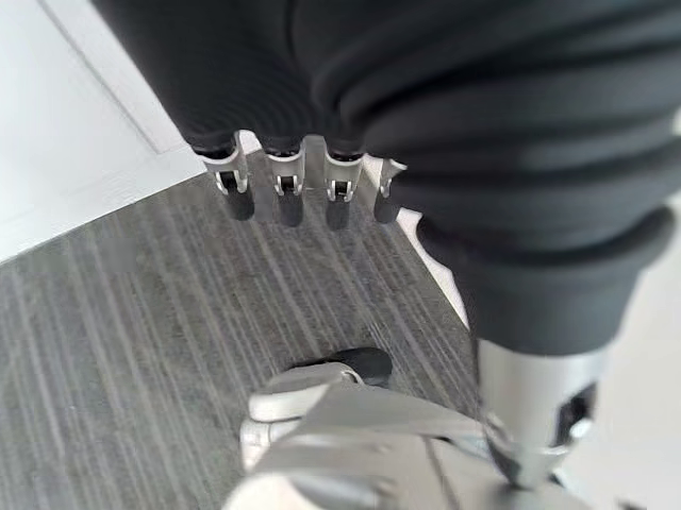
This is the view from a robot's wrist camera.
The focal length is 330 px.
<question>What's the spatial distance between the point at (350,420) and the point at (407,473)? Use centimetres.</question>
<answer>4.7 cm</answer>
<question>Where along the depth axis is the point at (350,420), counting from the camera? Use centimetres.</question>
<answer>16.8 cm</answer>
<question>depth check: the point at (69,243) vs the point at (407,473), which is farther</question>
<answer>The point at (69,243)</answer>
<question>Let me know the depth of the point at (578,349). Use centimetres.</question>
<answer>7.0 cm</answer>
<question>Please tell me the depth of the point at (574,396) as seen from the camera. Use centimetres.</question>
<answer>8.0 cm</answer>
<question>Tell me the distance between the camera and the point at (339,194). Use centimetres.</question>
<answer>15.6 cm</answer>
